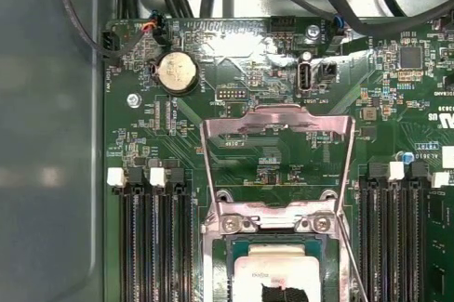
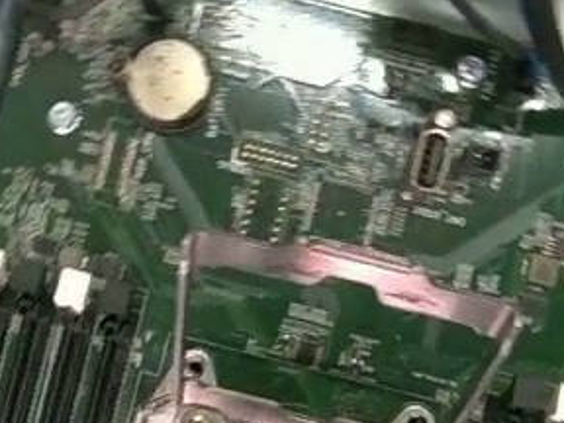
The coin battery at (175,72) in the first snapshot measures 0.8 inches across.
